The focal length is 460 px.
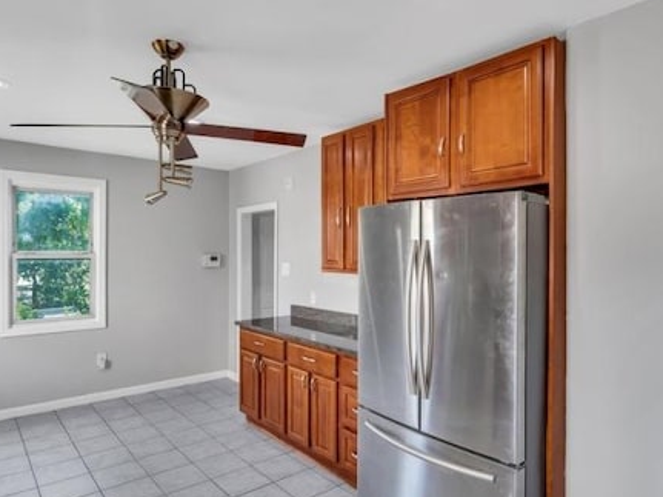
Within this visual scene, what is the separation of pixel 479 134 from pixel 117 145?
11.2 ft

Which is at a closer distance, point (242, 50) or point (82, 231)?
point (242, 50)

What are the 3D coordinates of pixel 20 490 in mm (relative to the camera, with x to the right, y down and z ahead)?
(-1994, 1550, 2884)

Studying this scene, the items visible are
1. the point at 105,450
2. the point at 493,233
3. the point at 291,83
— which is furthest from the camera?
the point at 105,450

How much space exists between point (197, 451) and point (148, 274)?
6.96ft

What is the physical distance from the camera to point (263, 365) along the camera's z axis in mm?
3761

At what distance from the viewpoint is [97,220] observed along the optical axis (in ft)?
14.9

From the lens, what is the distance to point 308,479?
306 cm

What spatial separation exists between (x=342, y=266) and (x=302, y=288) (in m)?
0.94

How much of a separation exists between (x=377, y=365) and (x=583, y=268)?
108 cm

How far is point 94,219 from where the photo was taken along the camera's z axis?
457 centimetres

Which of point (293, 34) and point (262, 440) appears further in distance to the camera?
point (262, 440)

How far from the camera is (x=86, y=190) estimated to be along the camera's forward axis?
14.8 ft

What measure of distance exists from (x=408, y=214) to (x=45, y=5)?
1.78m

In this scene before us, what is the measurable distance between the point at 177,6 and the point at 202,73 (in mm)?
688

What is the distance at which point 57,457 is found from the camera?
131 inches

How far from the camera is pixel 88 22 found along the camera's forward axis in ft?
6.46

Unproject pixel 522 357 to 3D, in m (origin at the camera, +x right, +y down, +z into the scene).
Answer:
(0.77, 0.44, 1.85)

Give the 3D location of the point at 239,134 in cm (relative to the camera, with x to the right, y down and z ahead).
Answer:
(-48, -59, 237)

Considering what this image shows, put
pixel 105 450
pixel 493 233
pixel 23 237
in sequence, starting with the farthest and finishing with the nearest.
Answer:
pixel 23 237 > pixel 105 450 > pixel 493 233

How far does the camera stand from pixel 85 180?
4.47 metres

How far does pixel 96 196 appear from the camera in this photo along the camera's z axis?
15.0ft

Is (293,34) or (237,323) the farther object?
(237,323)
